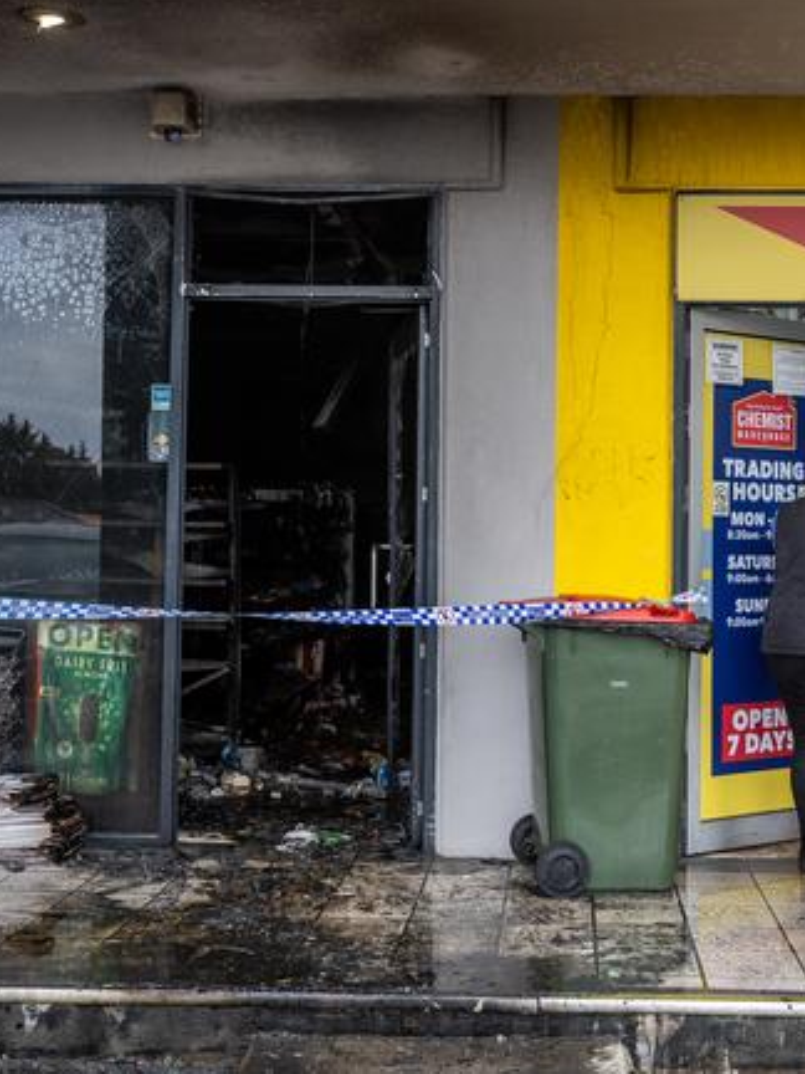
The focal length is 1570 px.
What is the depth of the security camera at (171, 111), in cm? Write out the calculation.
Endpoints: (175, 86), (175, 143)
True span ≈ 25.5 cm
Span in pixels = 143 - 86 = 57 px
Distance from the camera = focal length · true span / span in pixels = 1570 · 25.5 / 57 = 702.4 cm
